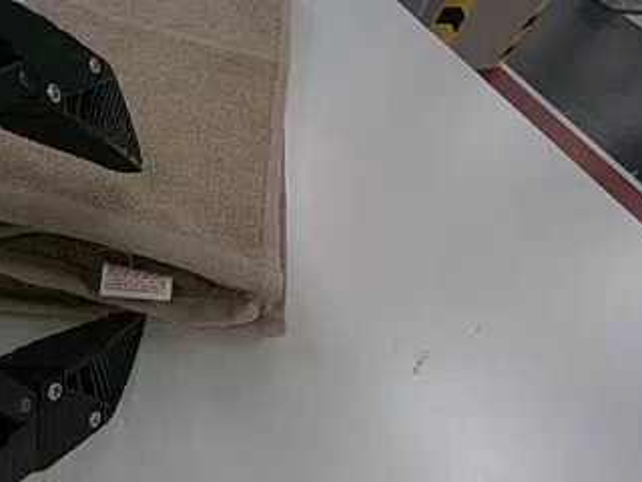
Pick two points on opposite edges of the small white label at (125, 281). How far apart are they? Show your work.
Physical size ≈ 2.9 cm
Edges: (100, 279), (172, 287)
Size in pixels = √((172 − 100)² + (287 − 279)²) = 72 px
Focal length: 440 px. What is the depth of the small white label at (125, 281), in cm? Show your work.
Depth = focal length × physical size ÷ size in pixels = 440 × 2.9 ÷ 72 = 17.7 cm
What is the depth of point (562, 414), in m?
0.243
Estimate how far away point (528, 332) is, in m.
0.273
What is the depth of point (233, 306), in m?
0.198
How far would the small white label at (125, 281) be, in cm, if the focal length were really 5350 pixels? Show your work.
Depth = focal length × physical size ÷ size in pixels = 5350 × 2.9 ÷ 72 = 215.5 cm
